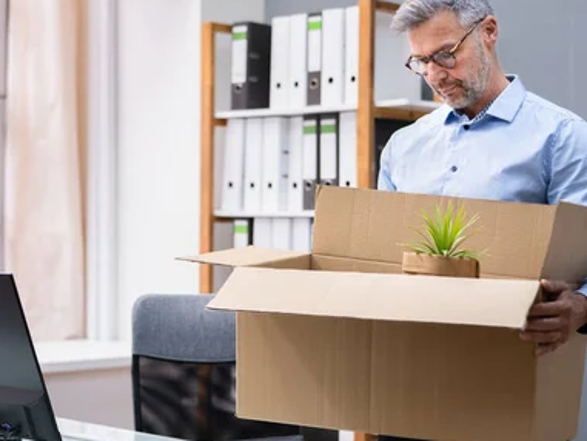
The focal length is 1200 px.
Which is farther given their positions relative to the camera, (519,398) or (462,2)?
(462,2)

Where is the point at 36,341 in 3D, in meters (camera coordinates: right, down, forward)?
(-0.96, 0.45, 4.43)

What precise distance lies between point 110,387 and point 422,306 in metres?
2.47

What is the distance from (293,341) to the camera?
202cm

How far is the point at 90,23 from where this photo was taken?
14.8 feet

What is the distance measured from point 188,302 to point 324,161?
3.67 ft

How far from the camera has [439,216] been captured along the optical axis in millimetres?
1941

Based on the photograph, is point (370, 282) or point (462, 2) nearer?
point (370, 282)

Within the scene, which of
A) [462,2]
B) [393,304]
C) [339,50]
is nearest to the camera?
[393,304]

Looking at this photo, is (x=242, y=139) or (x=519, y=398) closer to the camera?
(x=519, y=398)

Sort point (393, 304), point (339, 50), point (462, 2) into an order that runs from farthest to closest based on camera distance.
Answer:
1. point (339, 50)
2. point (462, 2)
3. point (393, 304)

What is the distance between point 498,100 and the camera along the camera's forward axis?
2.30 metres

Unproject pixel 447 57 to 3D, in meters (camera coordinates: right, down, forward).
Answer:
(0.29, -0.30, 2.25)

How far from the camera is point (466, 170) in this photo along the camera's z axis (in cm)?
230

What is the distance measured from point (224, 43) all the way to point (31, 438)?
2325 millimetres

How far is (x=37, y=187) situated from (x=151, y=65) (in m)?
0.62

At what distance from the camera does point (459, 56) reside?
2.25 metres

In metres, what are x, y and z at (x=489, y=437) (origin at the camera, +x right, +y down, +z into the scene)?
(0.30, 0.33, 1.85)

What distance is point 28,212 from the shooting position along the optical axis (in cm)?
439

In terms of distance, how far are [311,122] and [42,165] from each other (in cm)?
115

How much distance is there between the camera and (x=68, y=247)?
4433 mm

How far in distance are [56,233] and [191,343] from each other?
1761 millimetres

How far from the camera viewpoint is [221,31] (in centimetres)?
408
